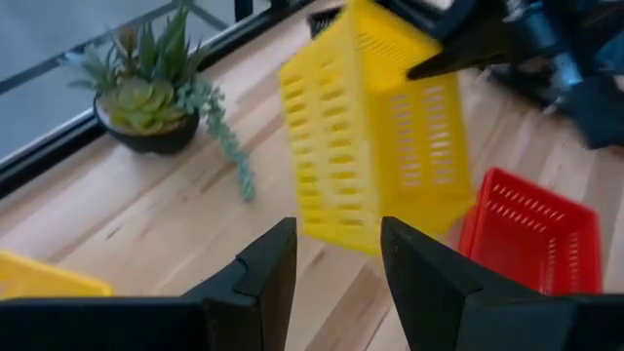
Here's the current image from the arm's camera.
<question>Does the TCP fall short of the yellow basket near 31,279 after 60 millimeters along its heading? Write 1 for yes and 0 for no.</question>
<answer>1</answer>
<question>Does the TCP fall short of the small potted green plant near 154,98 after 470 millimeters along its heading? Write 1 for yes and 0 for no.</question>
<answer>0</answer>
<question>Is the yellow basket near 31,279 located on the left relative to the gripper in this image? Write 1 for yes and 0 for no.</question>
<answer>1</answer>
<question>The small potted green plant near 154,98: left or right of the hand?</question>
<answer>Left</answer>
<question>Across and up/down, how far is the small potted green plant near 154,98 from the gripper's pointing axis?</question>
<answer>161 millimeters left; 25 millimeters up</answer>
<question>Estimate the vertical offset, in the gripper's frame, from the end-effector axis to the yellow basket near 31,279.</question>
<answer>94 millimeters down</answer>
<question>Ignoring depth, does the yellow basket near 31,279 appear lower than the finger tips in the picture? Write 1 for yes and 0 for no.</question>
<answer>1</answer>
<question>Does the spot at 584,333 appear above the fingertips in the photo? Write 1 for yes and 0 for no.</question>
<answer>0</answer>
